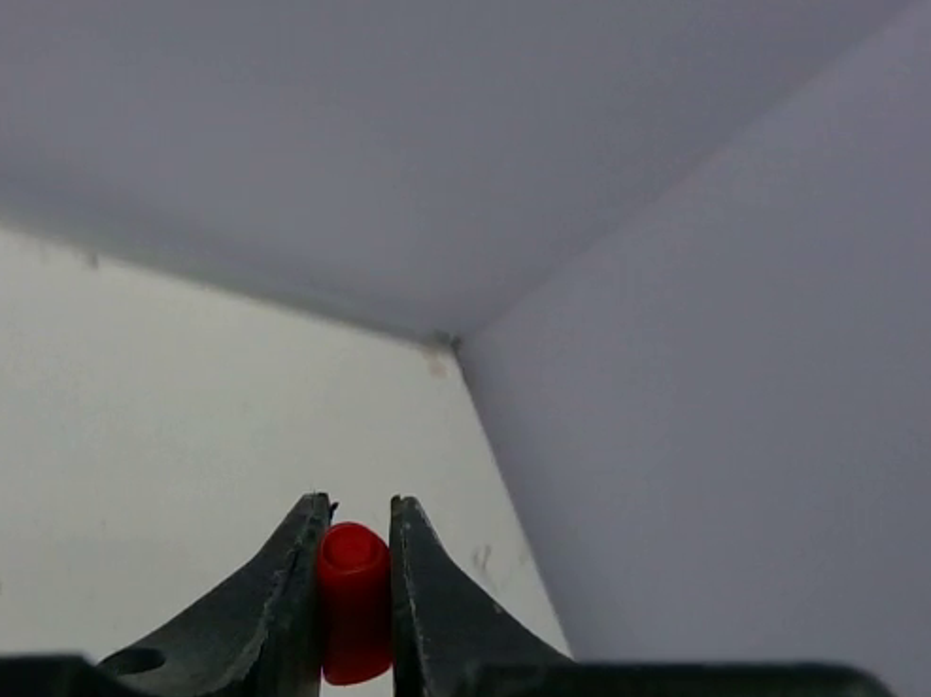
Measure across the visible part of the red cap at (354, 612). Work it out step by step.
Real span ≈ 2.6 cm
Endpoints: (352, 523), (356, 682)
Span in the image = √((356 − 352)² + (682 − 523)²) = 159 px
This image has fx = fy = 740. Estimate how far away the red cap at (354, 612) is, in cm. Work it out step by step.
Depth = focal length × real span ÷ span in the image = 740 × 2.6 ÷ 159 = 12.1 cm
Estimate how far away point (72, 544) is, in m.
0.42
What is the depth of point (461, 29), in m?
0.54
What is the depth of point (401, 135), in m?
0.61
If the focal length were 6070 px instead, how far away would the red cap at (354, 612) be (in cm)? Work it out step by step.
Depth = focal length × real span ÷ span in the image = 6070 × 2.6 ÷ 159 = 99.3 cm
